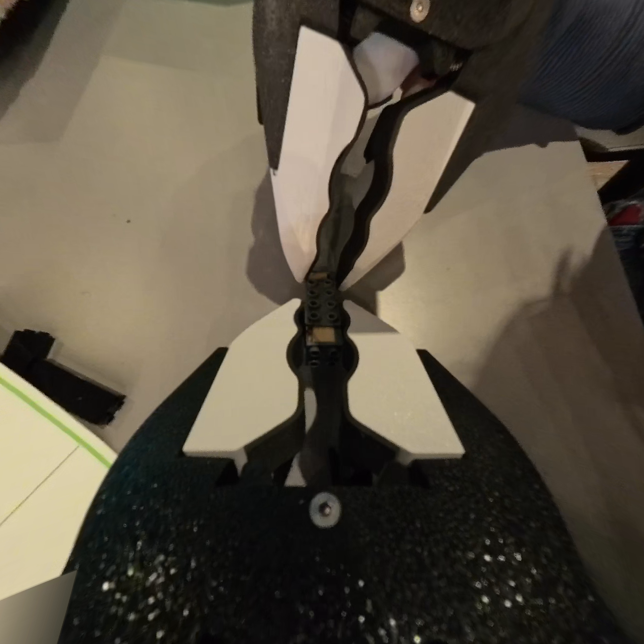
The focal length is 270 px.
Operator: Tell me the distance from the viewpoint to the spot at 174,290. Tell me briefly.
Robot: 164 mm from the camera.
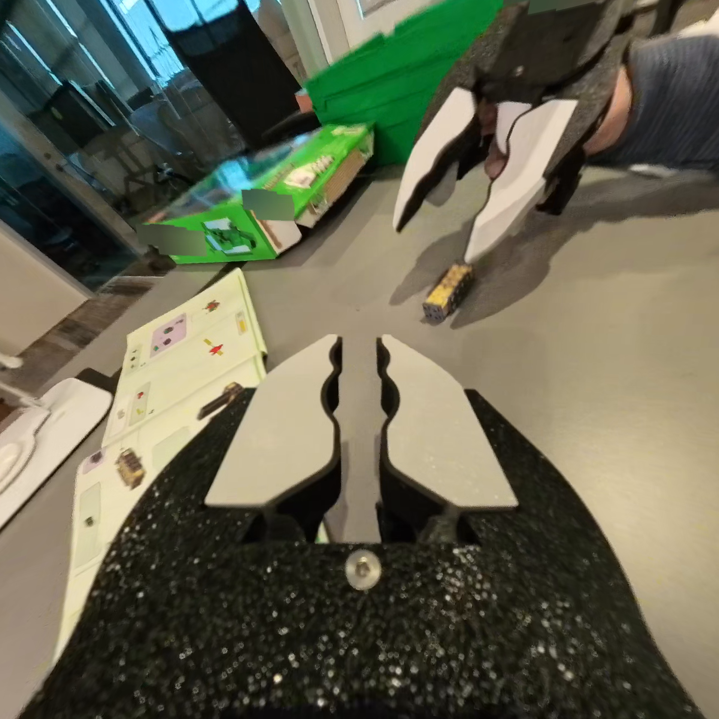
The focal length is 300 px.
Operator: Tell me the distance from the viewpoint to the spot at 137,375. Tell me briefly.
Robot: 343 mm from the camera.
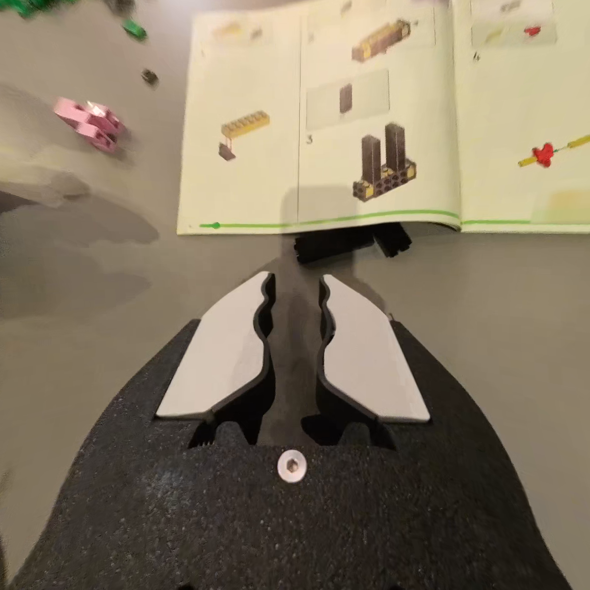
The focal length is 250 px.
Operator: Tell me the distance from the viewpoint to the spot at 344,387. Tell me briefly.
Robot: 69 mm from the camera.
